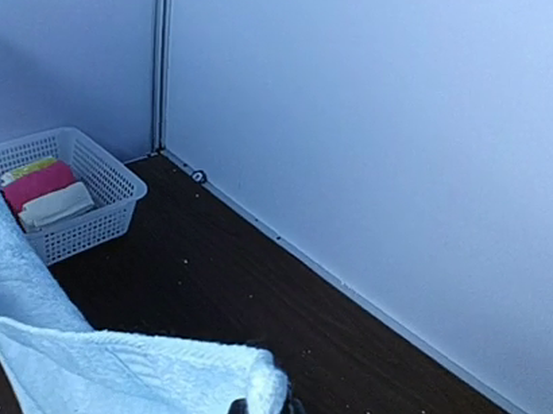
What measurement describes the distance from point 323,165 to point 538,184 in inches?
14.60

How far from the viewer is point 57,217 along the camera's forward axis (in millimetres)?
782

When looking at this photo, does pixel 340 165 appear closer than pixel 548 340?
No

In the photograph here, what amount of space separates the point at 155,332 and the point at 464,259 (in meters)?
0.48

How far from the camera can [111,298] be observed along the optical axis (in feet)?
2.31

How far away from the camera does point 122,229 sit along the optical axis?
815mm

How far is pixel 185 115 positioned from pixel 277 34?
361 millimetres

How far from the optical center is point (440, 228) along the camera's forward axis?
2.149ft

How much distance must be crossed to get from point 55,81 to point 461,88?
0.81 metres

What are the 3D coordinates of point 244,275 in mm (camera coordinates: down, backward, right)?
(122, -806, -56)

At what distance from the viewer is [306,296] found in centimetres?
78.3

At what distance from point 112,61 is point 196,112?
9.14 inches

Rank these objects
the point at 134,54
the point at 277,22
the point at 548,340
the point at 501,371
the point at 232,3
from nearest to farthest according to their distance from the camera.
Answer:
1. the point at 548,340
2. the point at 501,371
3. the point at 277,22
4. the point at 232,3
5. the point at 134,54

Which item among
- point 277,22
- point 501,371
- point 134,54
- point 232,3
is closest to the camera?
point 501,371

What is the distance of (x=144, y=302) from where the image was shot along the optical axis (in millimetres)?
713

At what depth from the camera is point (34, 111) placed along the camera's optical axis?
88.6 centimetres

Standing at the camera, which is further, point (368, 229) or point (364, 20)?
point (368, 229)

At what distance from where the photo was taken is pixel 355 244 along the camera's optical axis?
31.10 inches

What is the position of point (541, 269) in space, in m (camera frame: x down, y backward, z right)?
(0.090, -0.554, 0.364)

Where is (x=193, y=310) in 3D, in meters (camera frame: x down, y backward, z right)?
(0.168, -0.719, -0.133)

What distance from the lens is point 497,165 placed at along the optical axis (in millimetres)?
562

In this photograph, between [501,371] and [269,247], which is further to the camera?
[269,247]

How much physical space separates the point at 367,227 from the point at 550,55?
0.40 m
